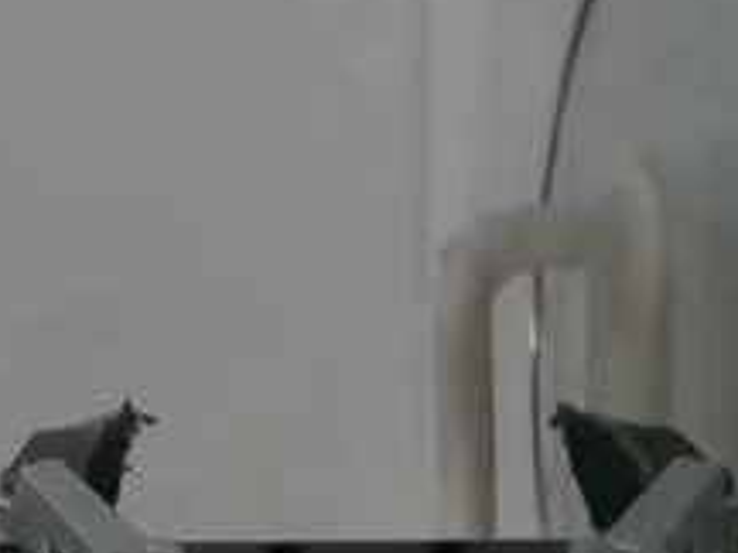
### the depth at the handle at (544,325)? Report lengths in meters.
0.411 m

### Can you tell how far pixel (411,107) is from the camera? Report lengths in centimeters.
58.8 cm

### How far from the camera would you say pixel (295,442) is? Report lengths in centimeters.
59.2 cm

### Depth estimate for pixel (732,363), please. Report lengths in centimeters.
27.7 cm

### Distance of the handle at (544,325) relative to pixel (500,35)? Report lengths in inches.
4.6 in

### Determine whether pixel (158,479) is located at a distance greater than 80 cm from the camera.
no

